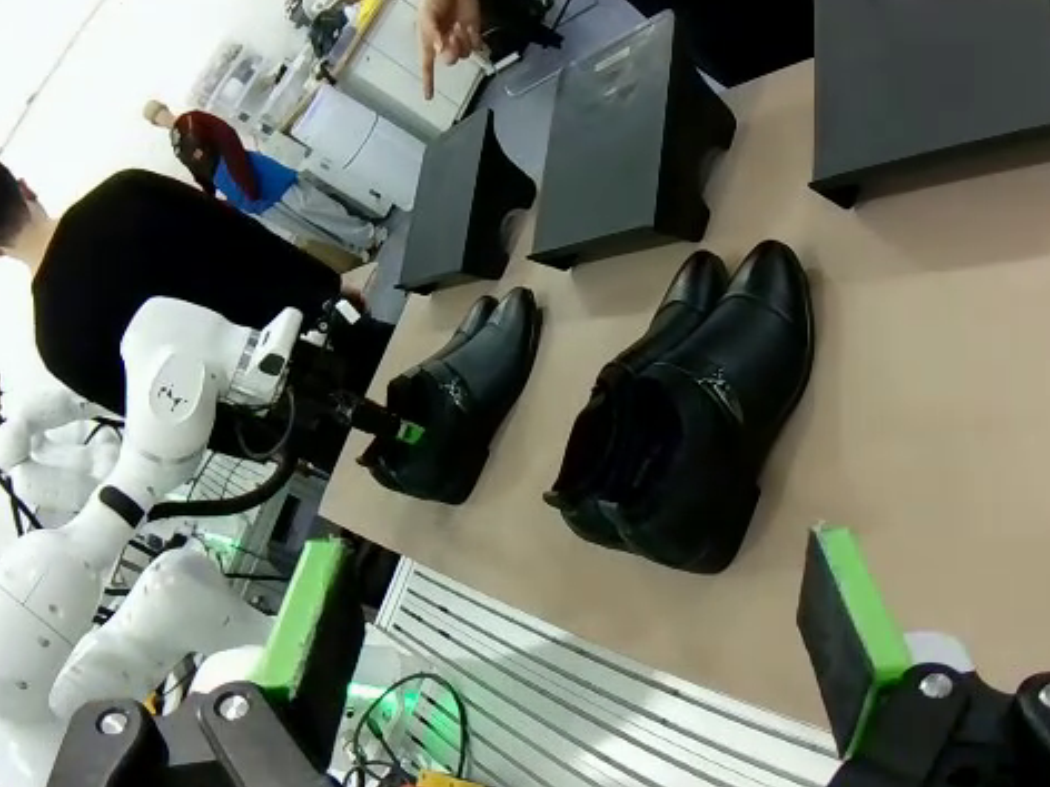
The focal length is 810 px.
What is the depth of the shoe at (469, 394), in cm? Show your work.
Physical span ≈ 11.5 cm
Endpoints: (415, 367), (505, 412)
Span in pixels = √((505 − 415)² + (412 − 367)²) = 101 px
Distance from the camera = focal length × physical span ÷ span in pixels = 810 × 11.5 ÷ 101 = 92.2 cm
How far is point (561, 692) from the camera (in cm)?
82.8
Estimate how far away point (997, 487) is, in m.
0.422
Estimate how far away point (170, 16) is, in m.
4.466
